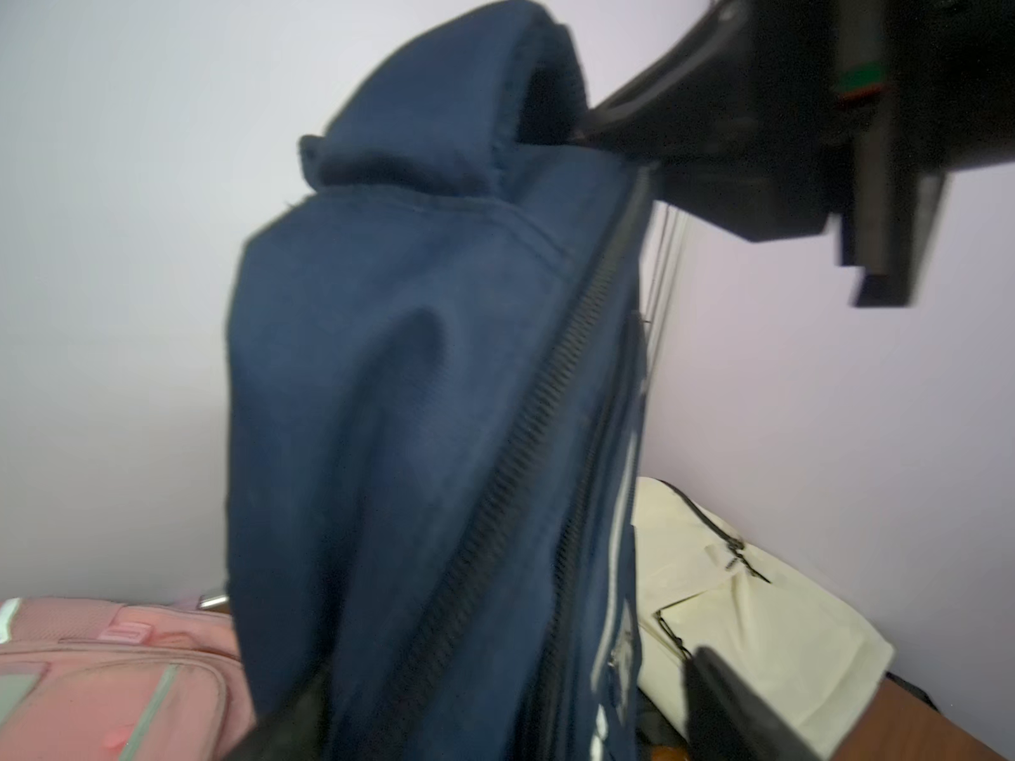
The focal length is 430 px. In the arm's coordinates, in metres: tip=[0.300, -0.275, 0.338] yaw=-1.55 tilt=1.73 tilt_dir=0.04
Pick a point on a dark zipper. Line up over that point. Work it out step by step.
Dark zipper: at (410, 688)
Spot straight below the gripper: (512, 628)
Error right in the image ≈ -0.018 m
Error up in the image ≈ -0.026 m
Image right, in the arm's axes = (cos(yaw), sin(yaw)) = (cos(-1.55), sin(-1.55)) = (0.021, -1.000)
Image up, in the arm's axes = (-sin(yaw), cos(yaw)) = (1.000, 0.021)
Move = error right * image right + error up * image up = -0.018 * (0.021, -1.000) + (-0.026) * (1.000, 0.021) = (-0.026, 0.017) m
Target = tip + move = (0.300, -0.275) + (-0.026, 0.017) = (0.274, -0.258) m
Distance to move = sqrt((-0.026)^2 + 0.017^2) = 0.031 m
Lined up before the move (within 0.02 m)? 0.031 >= 0.02, so no
